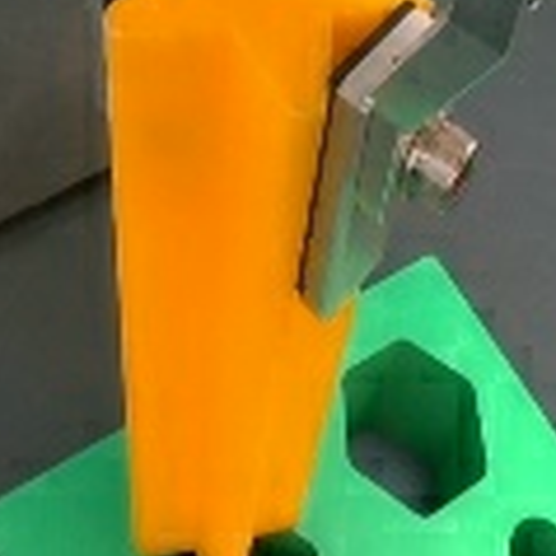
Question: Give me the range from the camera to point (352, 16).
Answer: 4.8 inches

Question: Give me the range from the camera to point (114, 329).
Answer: 12.9 inches

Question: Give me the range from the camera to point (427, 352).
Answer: 11.0 inches

